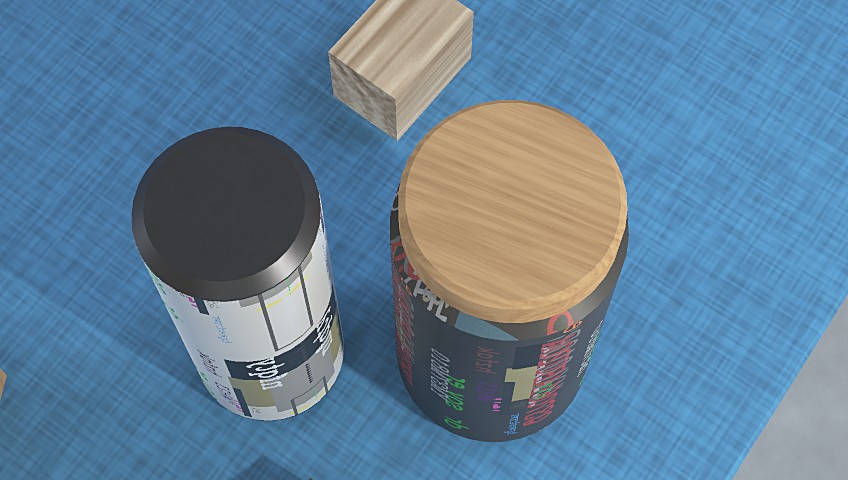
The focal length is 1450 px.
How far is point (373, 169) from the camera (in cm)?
55.5
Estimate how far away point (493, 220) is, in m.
0.395
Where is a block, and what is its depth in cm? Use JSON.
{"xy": [400, 59], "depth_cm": 53.3}
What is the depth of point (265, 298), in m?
0.403
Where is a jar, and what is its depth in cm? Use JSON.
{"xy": [504, 265], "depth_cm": 39.0}
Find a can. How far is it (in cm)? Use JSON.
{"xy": [243, 268], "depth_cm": 39.6}
